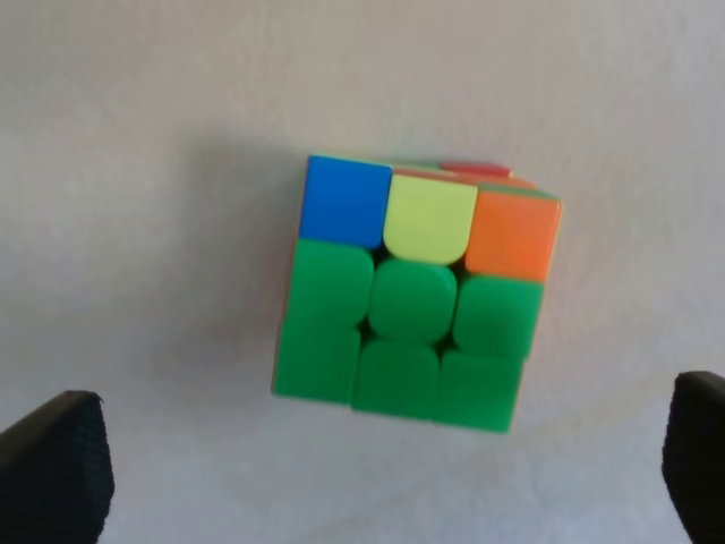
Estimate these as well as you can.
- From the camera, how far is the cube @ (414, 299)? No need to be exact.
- 0.14 metres
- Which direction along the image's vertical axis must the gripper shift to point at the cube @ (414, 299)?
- Up
